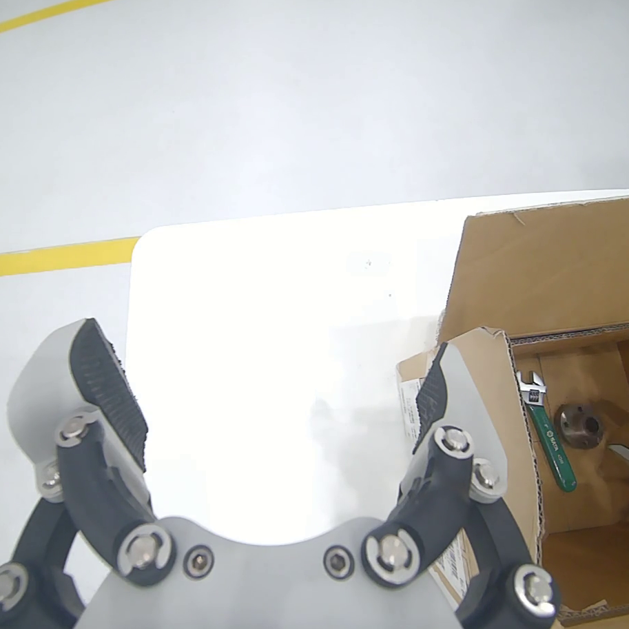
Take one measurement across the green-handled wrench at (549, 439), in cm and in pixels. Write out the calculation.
Actual size ≈ 13.6 cm
Endpoints: (531, 383), (566, 491)
Apparent size = √((566 − 531)² + (491 − 383)²) = 114 px
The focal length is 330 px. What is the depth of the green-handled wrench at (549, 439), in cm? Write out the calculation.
Distance from the camera = focal length × actual size ÷ apparent size = 330 × 13.6 ÷ 114 = 39.4 cm
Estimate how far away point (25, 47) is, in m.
1.53
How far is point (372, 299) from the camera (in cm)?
46.4
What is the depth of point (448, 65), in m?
1.25
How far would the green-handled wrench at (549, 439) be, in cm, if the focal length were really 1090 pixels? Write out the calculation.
Distance from the camera = focal length × actual size ÷ apparent size = 1090 × 13.6 ÷ 114 = 130.0 cm
